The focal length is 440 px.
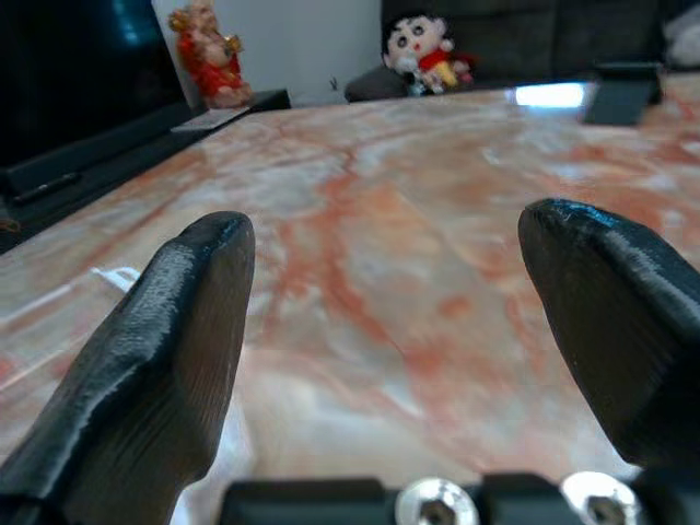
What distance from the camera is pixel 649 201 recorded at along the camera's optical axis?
0.374 metres

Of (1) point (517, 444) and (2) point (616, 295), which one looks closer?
(2) point (616, 295)

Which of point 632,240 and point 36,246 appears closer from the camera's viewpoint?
point 632,240

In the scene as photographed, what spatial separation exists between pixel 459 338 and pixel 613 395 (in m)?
0.205

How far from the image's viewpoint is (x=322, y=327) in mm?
305

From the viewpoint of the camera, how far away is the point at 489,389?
238 mm

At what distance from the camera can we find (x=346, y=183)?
517 mm

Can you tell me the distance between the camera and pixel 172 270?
67mm

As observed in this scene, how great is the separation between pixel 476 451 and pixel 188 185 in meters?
0.531

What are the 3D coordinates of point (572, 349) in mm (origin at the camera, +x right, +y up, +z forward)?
(43, -17, 83)

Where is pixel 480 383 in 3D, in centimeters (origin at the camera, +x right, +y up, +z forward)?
(7.3, -6.8, 24.2)

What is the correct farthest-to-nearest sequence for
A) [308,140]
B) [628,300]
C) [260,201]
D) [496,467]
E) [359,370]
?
1. [308,140]
2. [260,201]
3. [359,370]
4. [496,467]
5. [628,300]

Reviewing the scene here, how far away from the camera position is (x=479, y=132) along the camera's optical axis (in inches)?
23.36

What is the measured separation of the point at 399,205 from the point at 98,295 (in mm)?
292

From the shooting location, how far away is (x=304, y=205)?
1.592ft

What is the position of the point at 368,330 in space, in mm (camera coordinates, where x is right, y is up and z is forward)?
(13, -48, 294)

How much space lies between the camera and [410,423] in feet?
0.751

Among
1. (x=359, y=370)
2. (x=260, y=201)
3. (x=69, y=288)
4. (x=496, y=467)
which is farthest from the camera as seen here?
(x=260, y=201)

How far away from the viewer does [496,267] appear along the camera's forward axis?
32.9cm

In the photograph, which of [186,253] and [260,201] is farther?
[260,201]

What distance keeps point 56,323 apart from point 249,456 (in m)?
0.242

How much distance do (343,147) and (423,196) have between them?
0.733 ft

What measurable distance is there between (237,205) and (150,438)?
18.75 inches
